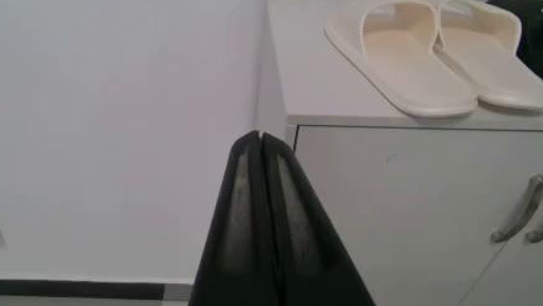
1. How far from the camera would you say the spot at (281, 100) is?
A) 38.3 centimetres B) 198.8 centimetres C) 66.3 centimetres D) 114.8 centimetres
A)
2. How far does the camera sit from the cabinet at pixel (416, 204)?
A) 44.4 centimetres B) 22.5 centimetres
A)
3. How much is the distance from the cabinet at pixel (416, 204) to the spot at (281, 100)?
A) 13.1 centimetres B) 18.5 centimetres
B)
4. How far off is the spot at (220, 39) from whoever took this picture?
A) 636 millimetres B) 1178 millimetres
A)
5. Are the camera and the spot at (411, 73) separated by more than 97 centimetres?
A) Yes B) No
B)
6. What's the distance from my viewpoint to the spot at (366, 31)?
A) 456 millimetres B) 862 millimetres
A)
